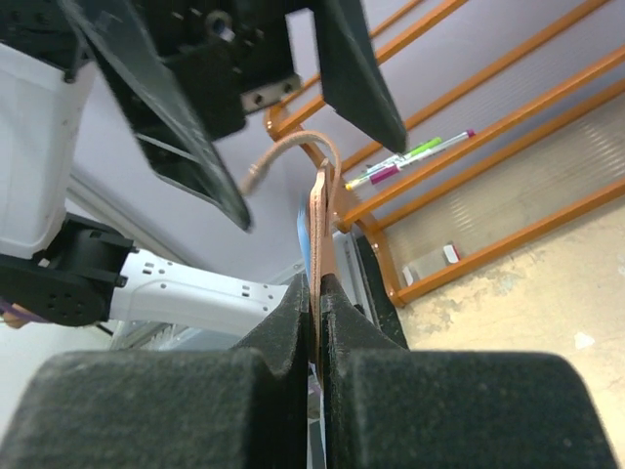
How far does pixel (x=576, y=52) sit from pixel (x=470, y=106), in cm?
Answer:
14.5 centimeters
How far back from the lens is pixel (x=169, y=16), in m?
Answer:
0.179 meters
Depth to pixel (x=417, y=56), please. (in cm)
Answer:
53.9 centimeters
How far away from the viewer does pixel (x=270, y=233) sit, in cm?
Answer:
74.7 centimeters
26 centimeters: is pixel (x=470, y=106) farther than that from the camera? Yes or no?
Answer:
yes
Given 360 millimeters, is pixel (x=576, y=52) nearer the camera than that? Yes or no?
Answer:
no
